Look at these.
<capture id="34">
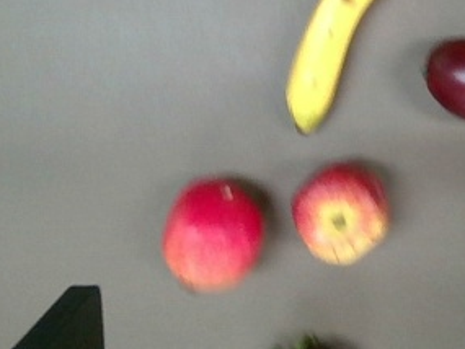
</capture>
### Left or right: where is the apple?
Right

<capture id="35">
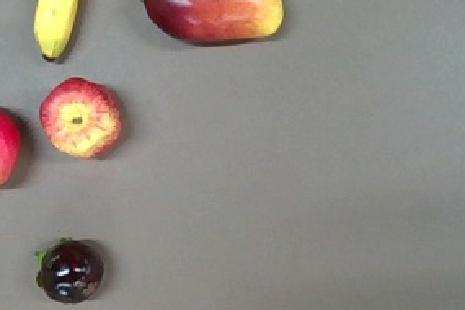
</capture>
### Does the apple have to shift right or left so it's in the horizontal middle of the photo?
Right

